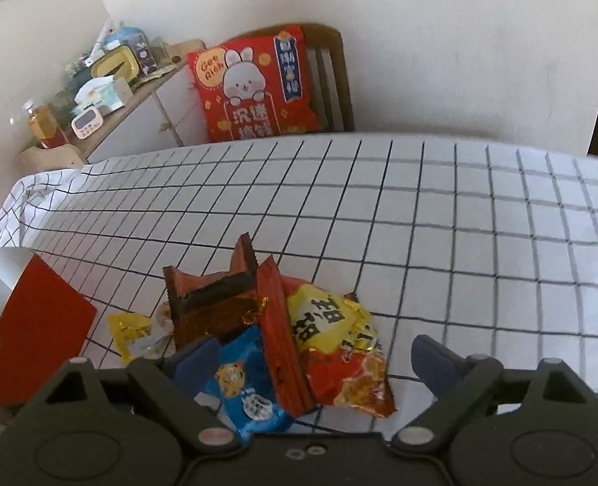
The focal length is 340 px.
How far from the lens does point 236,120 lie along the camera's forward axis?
0.936m

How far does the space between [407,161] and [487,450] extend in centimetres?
33.7

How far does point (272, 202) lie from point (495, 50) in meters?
0.824

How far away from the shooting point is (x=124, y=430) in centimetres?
5.3

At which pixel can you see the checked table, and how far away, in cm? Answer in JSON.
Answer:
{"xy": [506, 232], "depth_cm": 25.6}

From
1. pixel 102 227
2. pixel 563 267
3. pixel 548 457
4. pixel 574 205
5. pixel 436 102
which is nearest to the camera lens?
pixel 548 457

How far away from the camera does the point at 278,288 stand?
0.198m

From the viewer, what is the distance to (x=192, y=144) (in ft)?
3.151

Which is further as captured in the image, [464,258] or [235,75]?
[235,75]

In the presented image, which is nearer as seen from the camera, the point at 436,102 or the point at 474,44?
the point at 474,44

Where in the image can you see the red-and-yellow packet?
(342, 342)

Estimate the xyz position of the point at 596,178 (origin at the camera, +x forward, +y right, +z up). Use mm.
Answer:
(259, 325, 77)

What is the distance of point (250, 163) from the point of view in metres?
0.420

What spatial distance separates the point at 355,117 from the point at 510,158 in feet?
2.576

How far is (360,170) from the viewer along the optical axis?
0.355 m

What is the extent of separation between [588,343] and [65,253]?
24.86 inches

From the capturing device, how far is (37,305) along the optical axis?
25.5cm

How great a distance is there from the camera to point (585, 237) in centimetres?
22.6

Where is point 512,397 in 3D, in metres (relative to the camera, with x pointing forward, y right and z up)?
(0.068, 0.055, -0.039)
